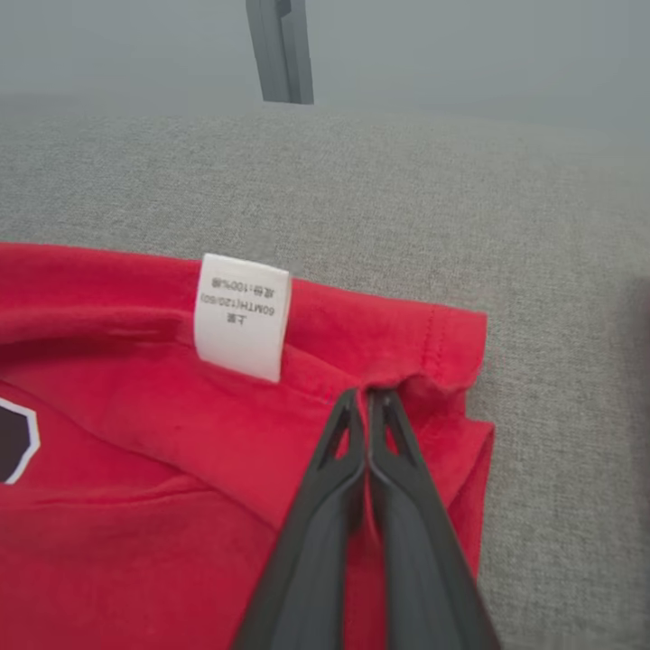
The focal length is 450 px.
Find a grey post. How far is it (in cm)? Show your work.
Location: (278, 51)
Edge pixels: (254, 54), (309, 49)
Size in the image = √((309 − 254)² + (54 − 49)²) = 55 px
Physical size ≈ 7.3 cm
Depth = focal length × physical size / size in the image = 450 × 7.3 / 55 = 59.7 cm
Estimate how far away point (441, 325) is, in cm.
14.0
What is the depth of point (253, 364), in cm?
12.3
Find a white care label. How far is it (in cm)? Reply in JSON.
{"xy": [241, 317], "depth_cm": 11.7}
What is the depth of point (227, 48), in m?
0.576
